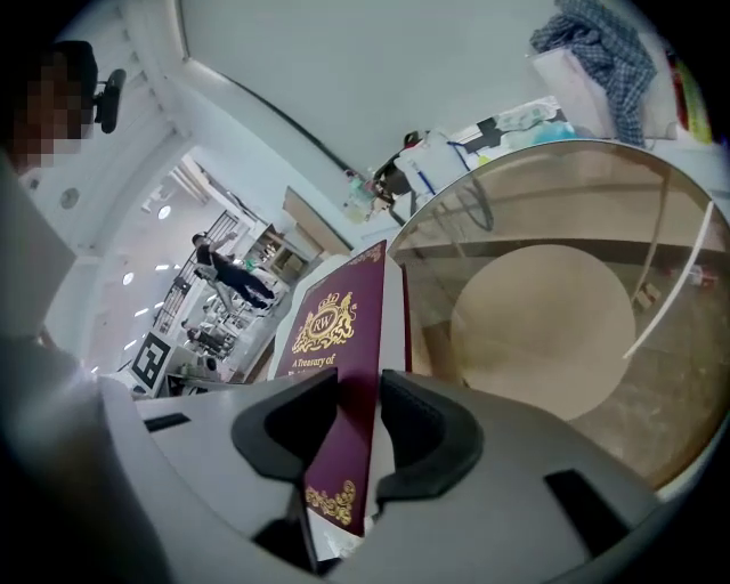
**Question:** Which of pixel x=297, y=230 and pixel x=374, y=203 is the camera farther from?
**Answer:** Pixel x=297, y=230.

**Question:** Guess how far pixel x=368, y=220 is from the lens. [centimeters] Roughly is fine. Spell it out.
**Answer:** One hundred five centimetres.

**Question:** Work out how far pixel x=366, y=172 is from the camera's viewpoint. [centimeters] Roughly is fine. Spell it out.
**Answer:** One hundred one centimetres.

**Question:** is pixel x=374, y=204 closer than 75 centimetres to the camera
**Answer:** No.

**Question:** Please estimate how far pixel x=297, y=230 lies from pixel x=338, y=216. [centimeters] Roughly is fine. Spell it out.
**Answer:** One hundred twenty centimetres.

